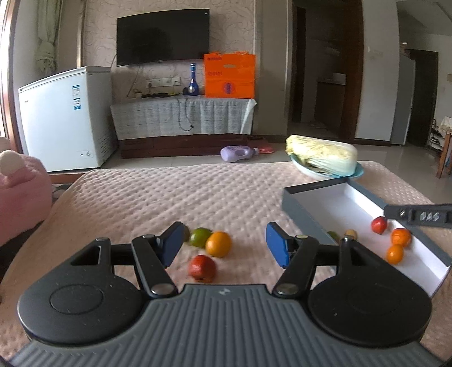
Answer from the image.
(1) What's the actual width across the orange fruit near (x=219, y=244) in inches? Return JSON.
Solution: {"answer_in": 1.3}
(2) I want to know how far the green fruit near (x=200, y=235) is from the small red fruit near (x=201, y=268). (Unit: inches) Return JSON.
Solution: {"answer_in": 2.5}
